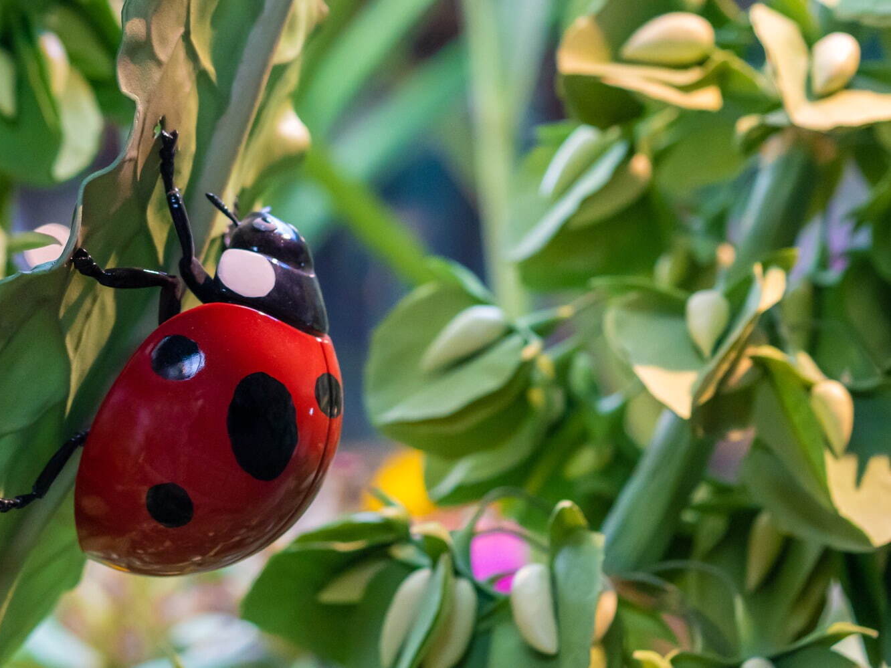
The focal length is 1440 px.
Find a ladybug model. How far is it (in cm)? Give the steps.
Pixel: (210, 407)
Edges: (146, 573), (276, 220)
Span in pixels = √((276 - 146)² + (573 - 220)²) = 376 px
True span ≈ 28.0 cm
Depth = focal length × true span / span in pixels = 1440 × 28.0 / 376 = 107.2 cm
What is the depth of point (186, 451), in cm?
105.8
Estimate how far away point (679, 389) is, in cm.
109.4
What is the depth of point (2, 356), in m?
0.915
